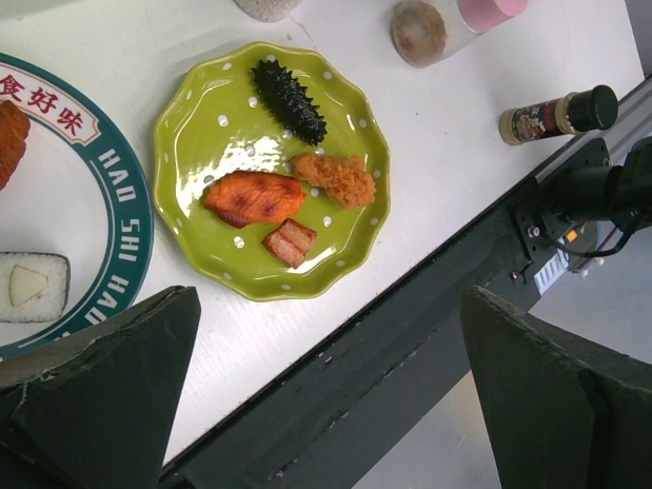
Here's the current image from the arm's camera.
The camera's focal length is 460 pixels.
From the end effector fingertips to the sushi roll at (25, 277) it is 8.3 inches.
